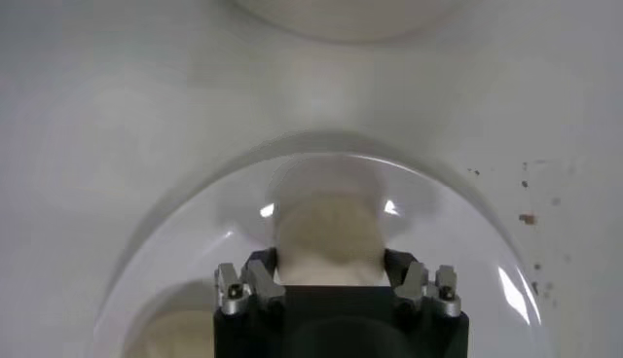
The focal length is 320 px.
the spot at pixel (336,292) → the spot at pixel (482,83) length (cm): 22.6
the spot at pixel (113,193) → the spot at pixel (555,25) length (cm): 40.3
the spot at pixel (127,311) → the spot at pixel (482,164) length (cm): 28.8
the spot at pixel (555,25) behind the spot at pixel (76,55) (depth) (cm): 4.0
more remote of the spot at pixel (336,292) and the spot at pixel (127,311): spot at pixel (127,311)
